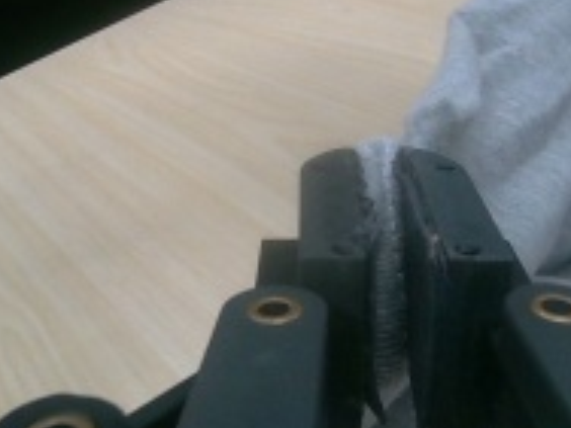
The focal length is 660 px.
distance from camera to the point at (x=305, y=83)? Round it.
0.44 m

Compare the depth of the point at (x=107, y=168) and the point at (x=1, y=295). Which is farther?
the point at (x=107, y=168)

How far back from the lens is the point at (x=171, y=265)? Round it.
0.33 m

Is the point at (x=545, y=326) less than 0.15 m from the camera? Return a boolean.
true

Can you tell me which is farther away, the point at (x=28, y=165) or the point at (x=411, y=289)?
the point at (x=28, y=165)

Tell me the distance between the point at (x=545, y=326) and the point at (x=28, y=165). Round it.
0.42 m

